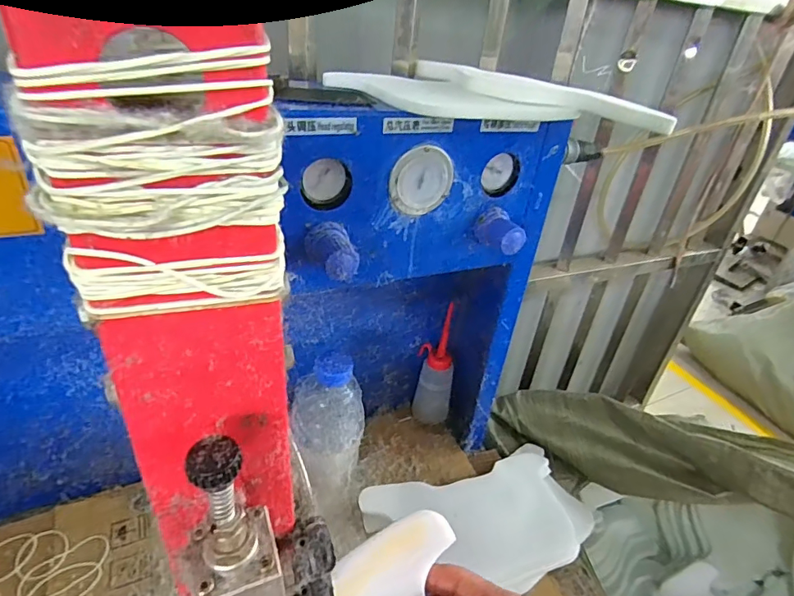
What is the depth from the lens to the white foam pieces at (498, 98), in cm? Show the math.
Edges: (322, 84), (672, 116)
Real size across the view ≈ 29.9 cm
Size in pixels = √((672 - 322)² + (116 - 84)²) = 351 px
Focal length ≈ 480 px
Distance from the camera = focal length · real size / size in pixels = 480 · 29.9 / 351 = 40.9 cm
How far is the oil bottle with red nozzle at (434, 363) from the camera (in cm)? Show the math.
Edges: (451, 302), (435, 425)
Real size across the view ≈ 17.1 cm
Size in pixels = √((451 - 435)² + (425 - 302)²) = 124 px
Distance from the camera = focal length · real size / size in pixels = 480 · 17.1 / 124 = 66.2 cm
